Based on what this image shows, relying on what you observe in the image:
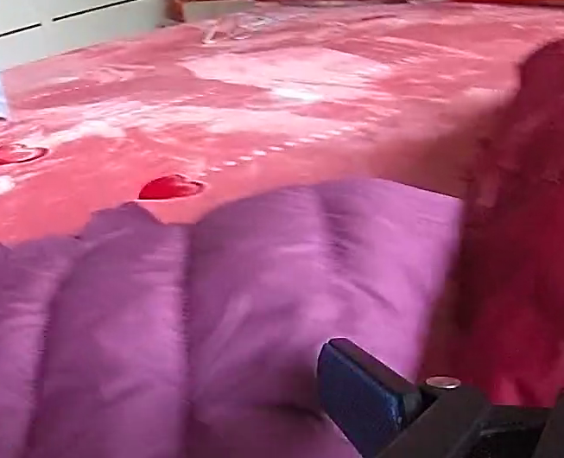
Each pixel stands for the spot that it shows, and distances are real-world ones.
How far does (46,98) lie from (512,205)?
2.470ft

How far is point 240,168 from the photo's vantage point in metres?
0.483

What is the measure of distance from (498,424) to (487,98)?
1.785 ft

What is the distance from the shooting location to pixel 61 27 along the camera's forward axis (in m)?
2.218

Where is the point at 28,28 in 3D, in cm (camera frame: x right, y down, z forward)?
(-91.2, -74.2, 212.9)

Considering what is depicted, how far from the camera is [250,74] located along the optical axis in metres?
0.774

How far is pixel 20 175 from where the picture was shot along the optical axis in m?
0.525

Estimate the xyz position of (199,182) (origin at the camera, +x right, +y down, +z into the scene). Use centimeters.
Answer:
(-6.0, -3.4, 46.3)

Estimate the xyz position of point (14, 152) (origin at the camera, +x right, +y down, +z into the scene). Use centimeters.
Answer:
(-26.3, -7.6, 59.1)

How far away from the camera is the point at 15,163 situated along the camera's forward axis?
22.05 inches

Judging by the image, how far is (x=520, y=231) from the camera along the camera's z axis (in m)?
0.253

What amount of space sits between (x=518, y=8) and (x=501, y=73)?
19.55 inches

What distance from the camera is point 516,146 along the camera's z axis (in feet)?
0.966

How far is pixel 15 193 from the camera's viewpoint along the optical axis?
49.0 centimetres

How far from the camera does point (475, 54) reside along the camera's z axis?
2.477 ft

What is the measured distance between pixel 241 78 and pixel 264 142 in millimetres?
264
